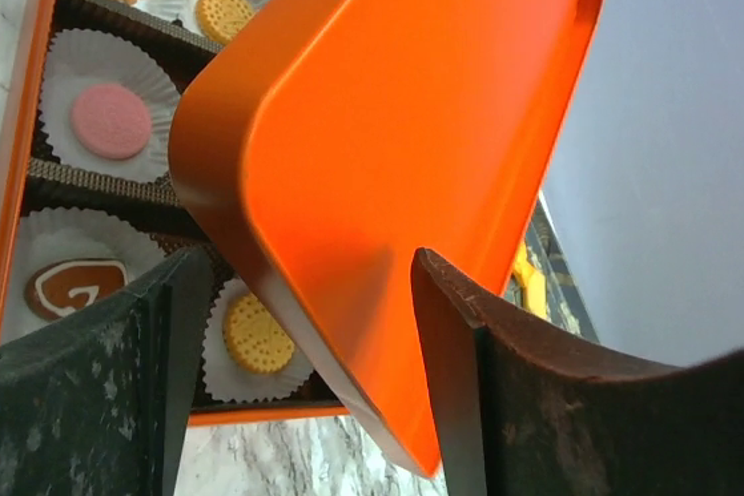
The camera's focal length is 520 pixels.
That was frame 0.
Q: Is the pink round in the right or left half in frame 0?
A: left
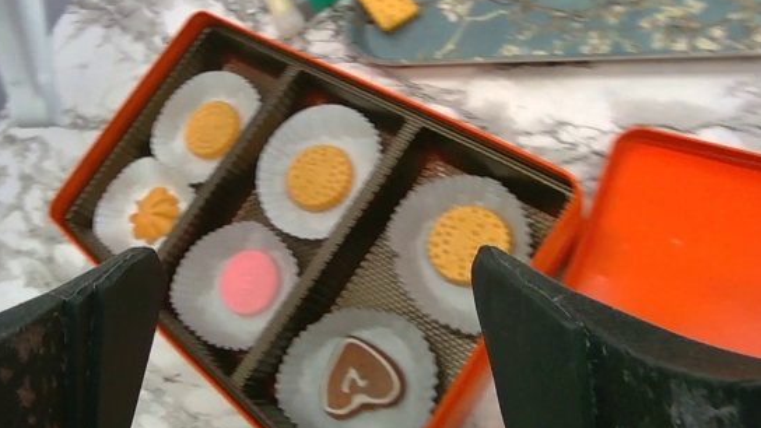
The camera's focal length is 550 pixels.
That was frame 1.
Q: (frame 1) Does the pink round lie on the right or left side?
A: left
